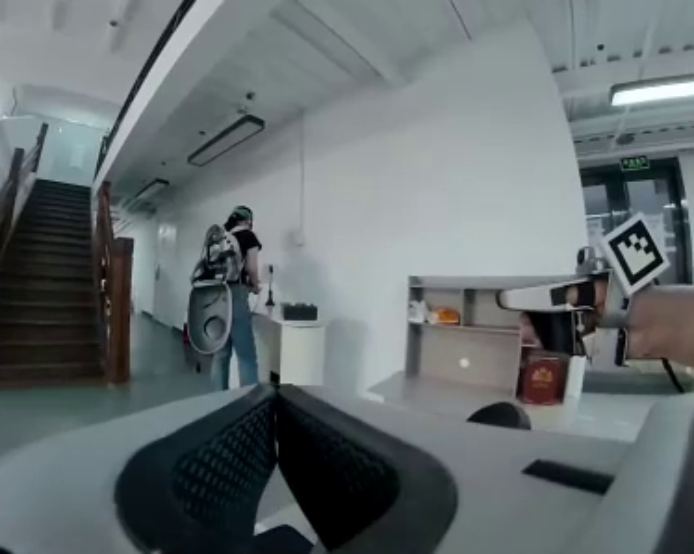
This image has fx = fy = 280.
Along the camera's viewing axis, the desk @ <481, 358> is 1.61 meters out.
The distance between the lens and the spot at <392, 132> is 1.90 meters.
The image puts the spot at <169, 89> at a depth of 1.45 meters.
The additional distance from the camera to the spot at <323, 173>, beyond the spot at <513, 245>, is 0.74 meters.
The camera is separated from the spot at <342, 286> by 2.16 meters.
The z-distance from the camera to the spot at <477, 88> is 1.55 meters.
